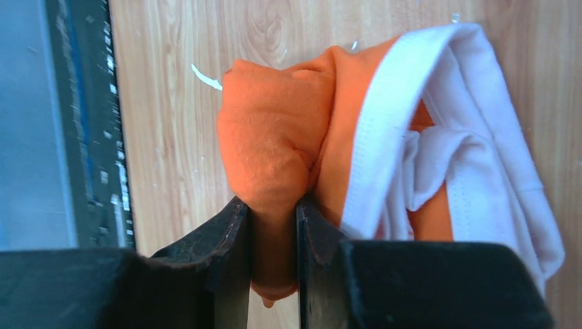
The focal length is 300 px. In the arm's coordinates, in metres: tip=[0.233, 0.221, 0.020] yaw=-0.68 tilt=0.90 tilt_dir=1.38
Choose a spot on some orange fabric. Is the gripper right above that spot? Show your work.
Orange fabric: at (289, 111)
Going straight down, the gripper lands at: (291, 192)
Error right in the picture ~ 0.020 m
Error up in the picture ~ 0.042 m
Picture right, in the arm's axes = (cos(yaw), sin(yaw)) = (cos(-0.68), sin(-0.68)) = (0.778, -0.629)
Picture up, in the arm's axes = (-sin(yaw), cos(yaw)) = (0.629, 0.778)
Move = error right * picture right + error up * picture up = 0.020 * (0.778, -0.629) + 0.042 * (0.629, 0.778) = (0.042, 0.020) m
Target = tip + move = (0.233, 0.221) + (0.042, 0.020) = (0.275, 0.241) m
Distance to move = sqrt(0.042**2 + 0.020**2) = 0.047 m
Lined up (within 0.02 m)? 0.047 >= 0.02, so no
